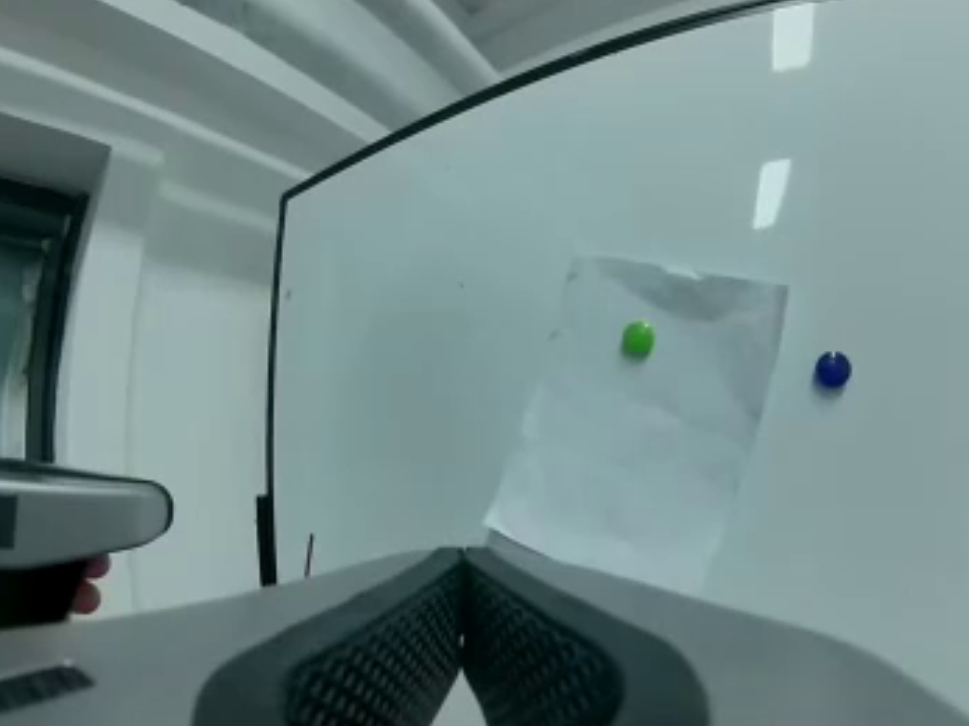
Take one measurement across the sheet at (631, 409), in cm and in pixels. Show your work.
True span ~ 21.2 cm
Endpoints: (536, 381), (753, 446)
Span in the image = sqrt((753 - 536)**2 + (446 - 381)**2) = 227 px
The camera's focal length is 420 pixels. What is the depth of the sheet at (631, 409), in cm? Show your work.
Depth = focal length * true span / span in the image = 420 * 21.2 / 227 = 39.2 cm
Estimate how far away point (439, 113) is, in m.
0.564
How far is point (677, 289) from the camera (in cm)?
36.5
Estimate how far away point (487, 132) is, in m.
0.514
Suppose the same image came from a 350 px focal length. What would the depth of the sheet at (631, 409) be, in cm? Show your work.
Depth = focal length * true span / span in the image = 350 * 21.2 / 227 = 32.7 cm
